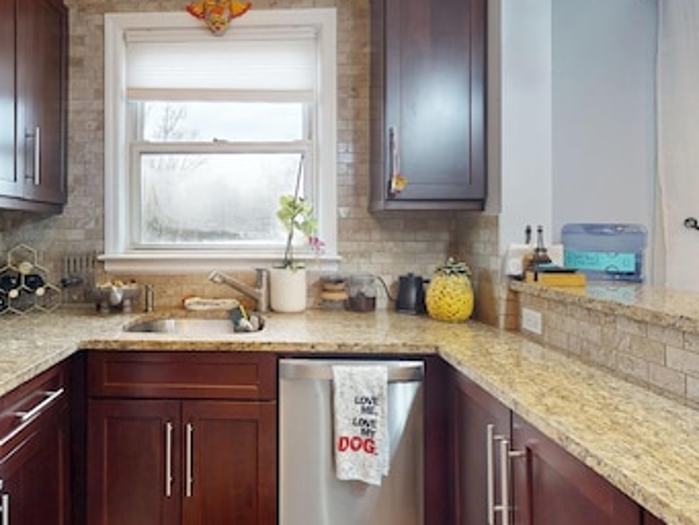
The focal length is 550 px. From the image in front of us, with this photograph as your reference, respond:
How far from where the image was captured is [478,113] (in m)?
2.36

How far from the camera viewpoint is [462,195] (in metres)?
2.38

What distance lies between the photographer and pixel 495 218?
2335mm

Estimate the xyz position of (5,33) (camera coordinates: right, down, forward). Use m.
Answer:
(-1.25, -0.83, 1.78)

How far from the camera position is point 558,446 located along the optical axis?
4.14 ft

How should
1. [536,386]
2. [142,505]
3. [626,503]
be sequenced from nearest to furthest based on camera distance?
[626,503] → [536,386] → [142,505]

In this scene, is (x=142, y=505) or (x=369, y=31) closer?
(x=142, y=505)

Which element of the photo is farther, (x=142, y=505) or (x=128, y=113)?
(x=128, y=113)

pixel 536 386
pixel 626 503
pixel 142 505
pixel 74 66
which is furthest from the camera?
pixel 74 66

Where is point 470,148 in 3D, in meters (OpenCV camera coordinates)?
(0.48, -0.48, 2.37)

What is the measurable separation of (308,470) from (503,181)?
1.30 metres

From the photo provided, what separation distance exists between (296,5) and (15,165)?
1.47 meters

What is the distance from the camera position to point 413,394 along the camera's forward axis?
1971mm

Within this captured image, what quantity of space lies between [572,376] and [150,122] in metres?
2.06

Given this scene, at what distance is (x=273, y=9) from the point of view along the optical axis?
2.51 meters

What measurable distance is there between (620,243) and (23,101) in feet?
9.02

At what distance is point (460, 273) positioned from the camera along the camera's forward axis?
7.92 feet

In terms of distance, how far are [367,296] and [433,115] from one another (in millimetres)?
836

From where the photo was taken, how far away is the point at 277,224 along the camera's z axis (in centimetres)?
264

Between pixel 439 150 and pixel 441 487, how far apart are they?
1270 millimetres

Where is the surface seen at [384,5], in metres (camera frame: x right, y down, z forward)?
(0.13, -1.07, 2.29)

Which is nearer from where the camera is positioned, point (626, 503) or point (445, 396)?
point (626, 503)

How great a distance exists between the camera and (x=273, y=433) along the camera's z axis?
192 centimetres
